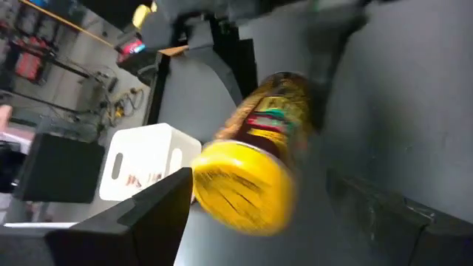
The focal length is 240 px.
> Up or down, and how much, to bring the fingers in line with the yellow lid at pixel column 244, row 185 in the wrist camera picture?
Down 0.3 cm.
> In which direction and by how much should the end effector translate sideways to align with the yellow lid at pixel column 244, row 185?
Left 0.8 cm.
